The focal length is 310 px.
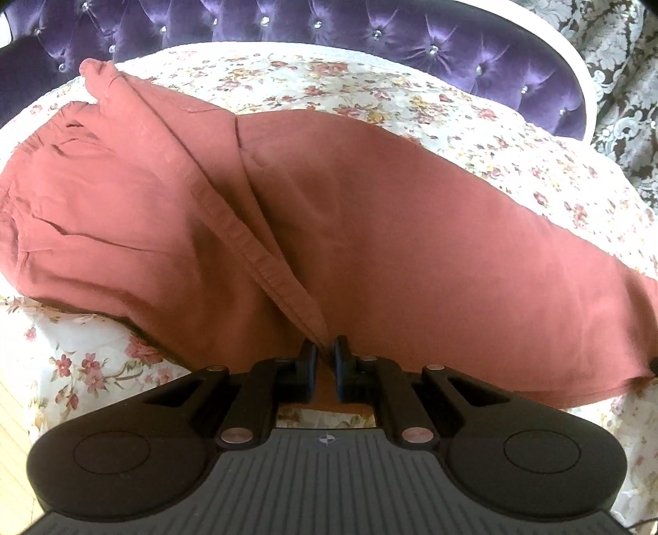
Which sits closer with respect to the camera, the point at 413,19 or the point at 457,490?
the point at 457,490

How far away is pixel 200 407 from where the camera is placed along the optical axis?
0.07 metres

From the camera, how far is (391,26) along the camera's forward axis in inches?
14.76

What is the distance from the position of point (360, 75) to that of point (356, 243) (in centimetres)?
33.5

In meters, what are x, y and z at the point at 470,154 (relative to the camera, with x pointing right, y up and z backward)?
(0.161, 0.132, -0.296)

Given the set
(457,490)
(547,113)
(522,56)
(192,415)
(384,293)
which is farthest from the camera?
(547,113)

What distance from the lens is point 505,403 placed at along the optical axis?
0.211ft

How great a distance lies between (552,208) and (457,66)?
1.009ft

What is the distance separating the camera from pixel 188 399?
69 mm

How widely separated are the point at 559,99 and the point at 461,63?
0.22 m

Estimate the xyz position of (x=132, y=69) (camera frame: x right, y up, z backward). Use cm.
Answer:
(-32.2, 33.8, -34.5)

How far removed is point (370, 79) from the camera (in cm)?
36.6

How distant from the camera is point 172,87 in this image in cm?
30.3

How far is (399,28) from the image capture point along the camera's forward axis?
37.4cm

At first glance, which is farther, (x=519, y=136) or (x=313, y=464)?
(x=519, y=136)

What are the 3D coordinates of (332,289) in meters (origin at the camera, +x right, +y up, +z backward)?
(0.003, -0.009, -0.158)

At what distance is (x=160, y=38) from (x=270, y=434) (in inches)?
25.50

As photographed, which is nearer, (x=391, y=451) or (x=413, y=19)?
(x=391, y=451)

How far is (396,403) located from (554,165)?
1.527 feet

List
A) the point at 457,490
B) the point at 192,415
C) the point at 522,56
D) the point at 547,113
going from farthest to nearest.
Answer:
the point at 547,113 → the point at 522,56 → the point at 192,415 → the point at 457,490

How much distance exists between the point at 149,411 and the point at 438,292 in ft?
0.49

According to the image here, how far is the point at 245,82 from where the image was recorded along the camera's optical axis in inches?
12.43

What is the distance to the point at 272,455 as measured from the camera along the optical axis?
5.4cm
